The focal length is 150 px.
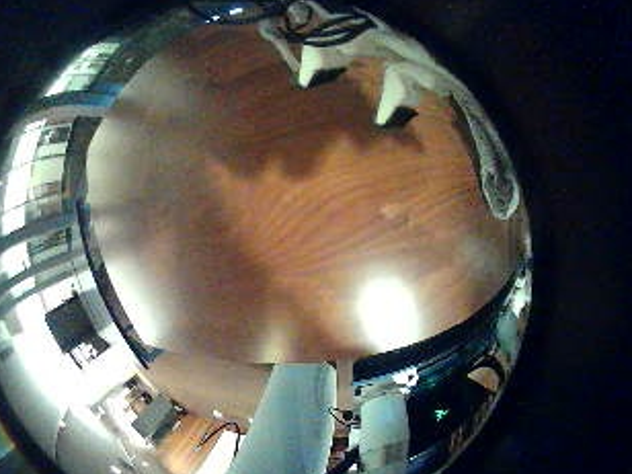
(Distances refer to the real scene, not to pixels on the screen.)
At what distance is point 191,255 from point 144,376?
5.692m

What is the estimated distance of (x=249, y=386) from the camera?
1.038m

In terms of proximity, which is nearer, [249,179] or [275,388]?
[249,179]

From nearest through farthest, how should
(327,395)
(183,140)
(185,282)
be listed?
1. (183,140)
2. (185,282)
3. (327,395)

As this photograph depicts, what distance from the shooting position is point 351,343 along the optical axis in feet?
0.453

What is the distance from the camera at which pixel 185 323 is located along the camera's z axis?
13.6 cm

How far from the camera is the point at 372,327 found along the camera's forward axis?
135mm

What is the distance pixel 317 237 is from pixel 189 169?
13.6cm

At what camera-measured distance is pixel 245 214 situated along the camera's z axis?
0.391ft

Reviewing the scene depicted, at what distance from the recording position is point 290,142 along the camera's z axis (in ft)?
0.369

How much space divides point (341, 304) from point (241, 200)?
0.125m

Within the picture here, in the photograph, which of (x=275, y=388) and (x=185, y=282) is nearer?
(x=185, y=282)

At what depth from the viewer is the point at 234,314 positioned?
13.3 cm

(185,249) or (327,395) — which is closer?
(185,249)

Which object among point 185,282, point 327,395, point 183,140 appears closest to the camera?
point 183,140

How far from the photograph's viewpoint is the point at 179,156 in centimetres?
10.8

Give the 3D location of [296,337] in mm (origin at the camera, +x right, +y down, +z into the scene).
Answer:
(-14, 102, 137)

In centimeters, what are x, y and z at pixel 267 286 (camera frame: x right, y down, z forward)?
(-4.2, 4.4, 12.9)

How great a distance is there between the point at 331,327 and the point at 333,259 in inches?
2.64

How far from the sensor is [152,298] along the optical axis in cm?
13.0

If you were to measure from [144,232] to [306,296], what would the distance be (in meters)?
0.218

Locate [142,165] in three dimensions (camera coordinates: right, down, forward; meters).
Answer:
(-0.200, -0.109, 0.104)
